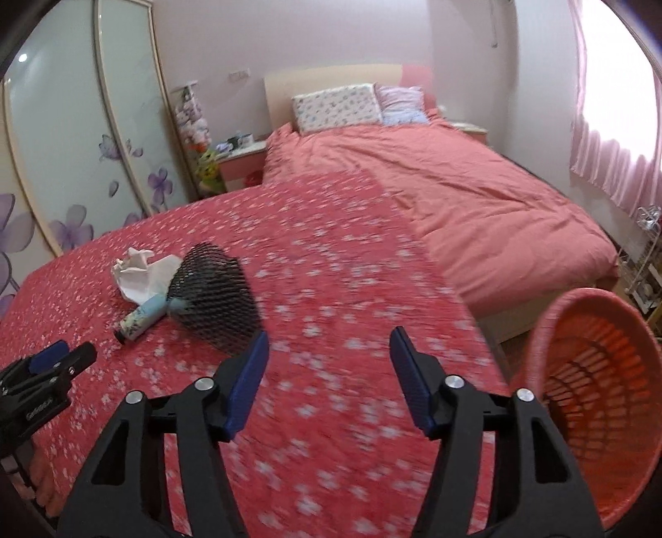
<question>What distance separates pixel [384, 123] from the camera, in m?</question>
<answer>Estimated at 1.753 m.</answer>
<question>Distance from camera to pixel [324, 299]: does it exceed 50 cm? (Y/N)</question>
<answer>N</answer>
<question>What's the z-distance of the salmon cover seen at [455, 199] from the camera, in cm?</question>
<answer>The depth is 84.0 cm.</answer>
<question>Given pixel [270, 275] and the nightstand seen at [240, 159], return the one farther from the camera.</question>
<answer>It's the nightstand seen at [240, 159].</answer>
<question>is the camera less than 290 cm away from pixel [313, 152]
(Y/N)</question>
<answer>Y</answer>
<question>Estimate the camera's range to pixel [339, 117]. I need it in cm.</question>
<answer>It's about 170.6 cm away.</answer>
